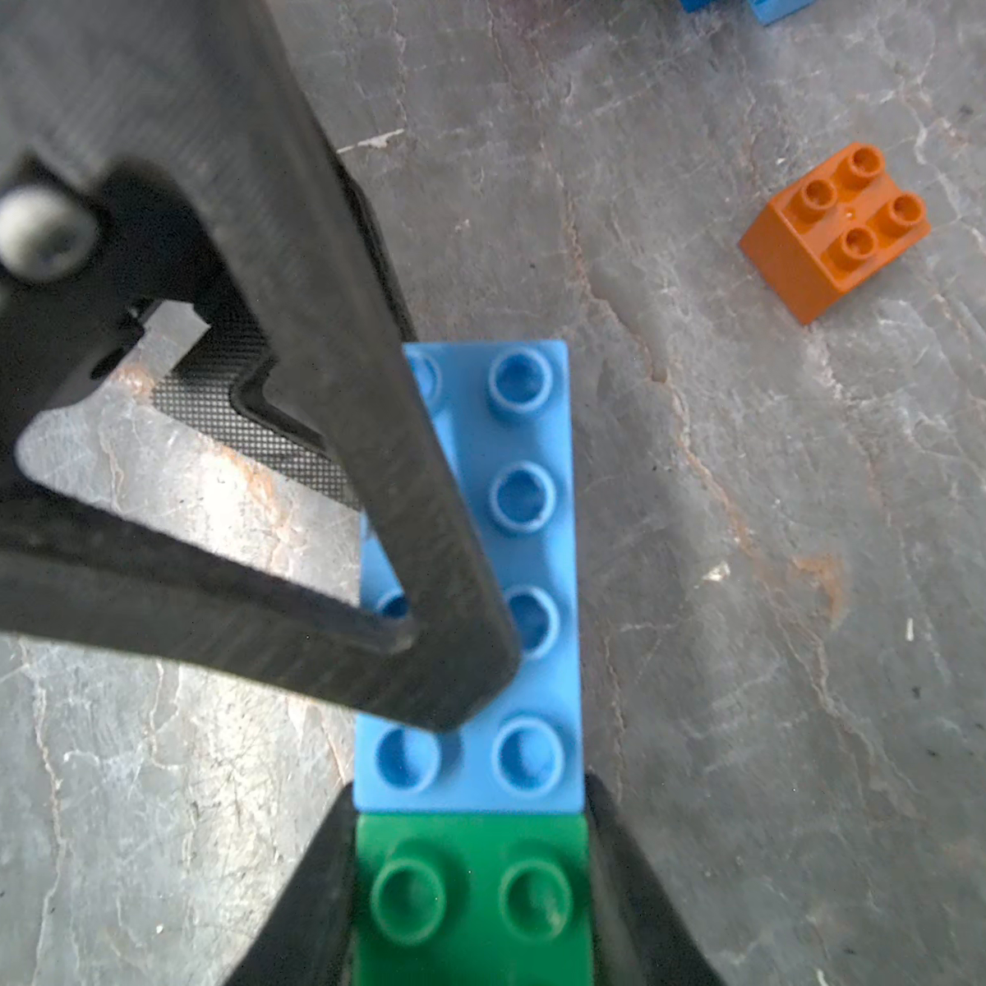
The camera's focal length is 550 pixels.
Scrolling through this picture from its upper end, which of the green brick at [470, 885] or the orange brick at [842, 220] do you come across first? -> the orange brick
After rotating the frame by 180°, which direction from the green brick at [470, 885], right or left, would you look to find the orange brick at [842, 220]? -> left
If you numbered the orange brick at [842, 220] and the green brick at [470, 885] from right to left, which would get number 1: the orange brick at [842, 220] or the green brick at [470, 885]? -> the orange brick
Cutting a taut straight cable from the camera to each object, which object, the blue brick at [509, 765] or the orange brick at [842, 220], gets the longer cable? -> the orange brick
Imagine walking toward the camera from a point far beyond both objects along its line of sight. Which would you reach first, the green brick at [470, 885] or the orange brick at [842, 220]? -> the orange brick
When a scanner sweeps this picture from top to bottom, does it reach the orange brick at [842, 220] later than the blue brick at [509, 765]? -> no
